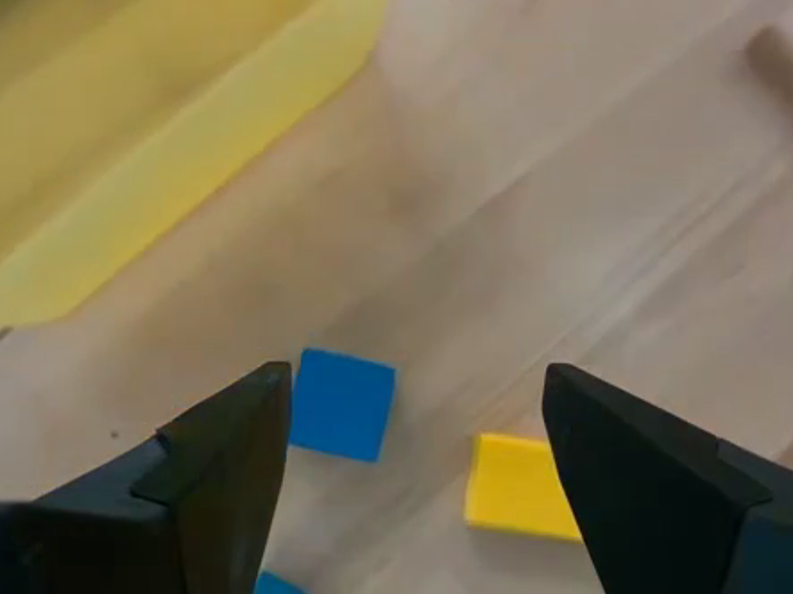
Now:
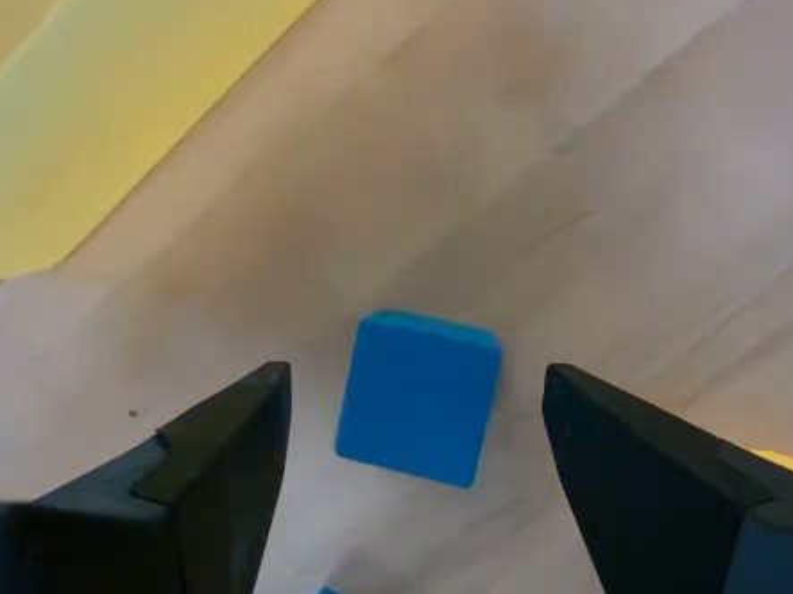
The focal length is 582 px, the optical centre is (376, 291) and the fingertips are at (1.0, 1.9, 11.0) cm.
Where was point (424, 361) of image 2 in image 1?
[343, 379]
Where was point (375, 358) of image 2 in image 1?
[311, 378]
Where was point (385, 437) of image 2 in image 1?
[315, 433]
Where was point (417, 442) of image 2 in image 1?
[339, 436]
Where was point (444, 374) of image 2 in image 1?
[357, 387]
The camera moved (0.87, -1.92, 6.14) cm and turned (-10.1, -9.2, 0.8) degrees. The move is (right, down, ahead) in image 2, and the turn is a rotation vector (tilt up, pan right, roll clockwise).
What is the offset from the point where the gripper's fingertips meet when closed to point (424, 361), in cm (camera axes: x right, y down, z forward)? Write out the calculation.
Same point in image 1: (343, 379)
Lens distortion: small
Without the rotation = (343, 379) rotated by (10.1, 9.2, -0.8) degrees = (437, 275)
Disparity in y = 275 - 361 = -86 px
Pixels from centre = 275 - 291 = -16 px
Depth = (focal length · move down - pixels from centre · move ahead) / disparity = (582 · (-1.92) - (-16) · 6.14) / (-86) = (-1117.44 - (-98.24)) / (-86) = -1019.2 / (-86) = 11.9 cm
Right of the camera = (x - centre x) · depth / focal length = (424 - 376) · 11.9 / 582 = 1.0 cm
Down from the camera = (y - centre y) · depth / focal length = (361 - 291) · 11.9 / 582 = 1.4 cm
From the fingertips = (right, down, depth) - fingertips = (1.0, 1.4, 11.9) - (1.0, 1.9, 11.0) = (0.0, -0.5, 0.9) cm
Between the fingers? maybe
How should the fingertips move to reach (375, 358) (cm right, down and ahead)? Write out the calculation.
Same point in image 1: (311, 378)
Lens distortion: small
Without the rotation = (311, 378) rotated by (10.1, 9.2, -0.8) degrees = (406, 275)
Disparity in y = 275 - 358 = -83 px
Pixels from centre = 275 - 291 = -16 px
Depth = (focal length · move down - pixels from centre · move ahead) / disparity = (582 · (-1.92) - (-16) · 6.14) / (-83) = (-1117.44 - (-98.24)) / (-83) = -1019.2 / (-83) = 12.3 cm
Right of the camera = (x - centre x) · depth / focal length = (375 - 376) · 12.3 / 582 = 0.0 cm
Down from the camera = (y - centre y) · depth / focal length = (358 - 291) · 12.3 / 582 = 1.4 cm
From the fingertips = (right, down, depth) - fingertips = (0.0, 1.4, 12.3) - (1.0, 1.9, 11.0) = (-1.0, -0.5, 1.3) cm
Between the fingers? maybe
